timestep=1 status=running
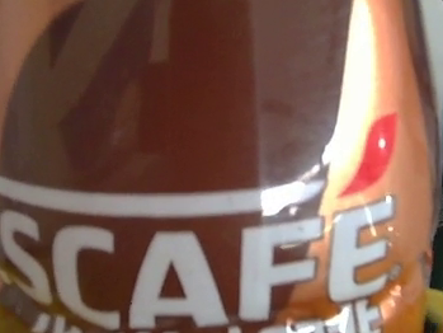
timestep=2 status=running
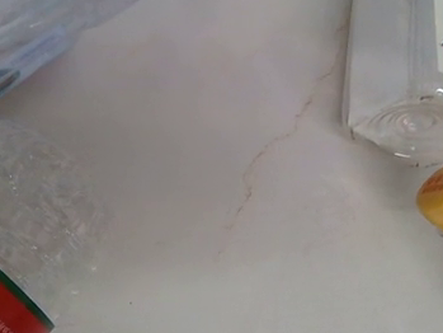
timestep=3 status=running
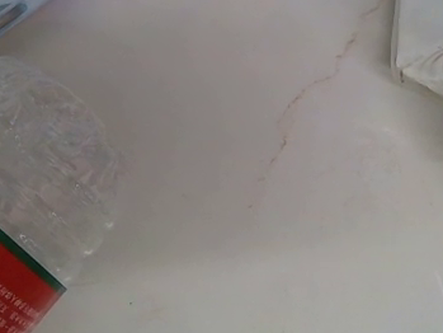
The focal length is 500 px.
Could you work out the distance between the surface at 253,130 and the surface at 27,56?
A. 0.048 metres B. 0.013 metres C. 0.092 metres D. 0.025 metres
C
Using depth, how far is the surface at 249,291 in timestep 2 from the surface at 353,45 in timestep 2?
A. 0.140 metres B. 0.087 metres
A
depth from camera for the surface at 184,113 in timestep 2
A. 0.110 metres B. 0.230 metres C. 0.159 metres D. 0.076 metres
B
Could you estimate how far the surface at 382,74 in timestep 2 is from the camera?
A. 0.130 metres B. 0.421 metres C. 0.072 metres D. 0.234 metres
D
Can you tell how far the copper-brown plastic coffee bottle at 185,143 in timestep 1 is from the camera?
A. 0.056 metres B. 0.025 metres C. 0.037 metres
A
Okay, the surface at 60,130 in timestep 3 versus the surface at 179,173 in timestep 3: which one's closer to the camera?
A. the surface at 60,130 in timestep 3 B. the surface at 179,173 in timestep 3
A
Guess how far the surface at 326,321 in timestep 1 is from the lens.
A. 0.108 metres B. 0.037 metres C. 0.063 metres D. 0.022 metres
C
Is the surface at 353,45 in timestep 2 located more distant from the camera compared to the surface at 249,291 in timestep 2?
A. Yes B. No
A
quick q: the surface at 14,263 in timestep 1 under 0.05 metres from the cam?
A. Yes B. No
B
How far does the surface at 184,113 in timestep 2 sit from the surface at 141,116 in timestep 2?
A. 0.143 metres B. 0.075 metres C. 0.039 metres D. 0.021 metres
D
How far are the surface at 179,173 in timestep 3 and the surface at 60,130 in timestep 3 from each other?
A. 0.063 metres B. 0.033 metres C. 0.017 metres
A
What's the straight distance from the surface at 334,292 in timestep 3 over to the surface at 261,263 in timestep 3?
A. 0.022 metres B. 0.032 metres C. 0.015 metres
B
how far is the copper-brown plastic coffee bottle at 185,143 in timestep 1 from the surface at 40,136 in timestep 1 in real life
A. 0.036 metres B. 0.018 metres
B
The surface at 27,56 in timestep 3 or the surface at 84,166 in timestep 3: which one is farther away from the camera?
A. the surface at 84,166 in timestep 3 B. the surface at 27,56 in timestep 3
B
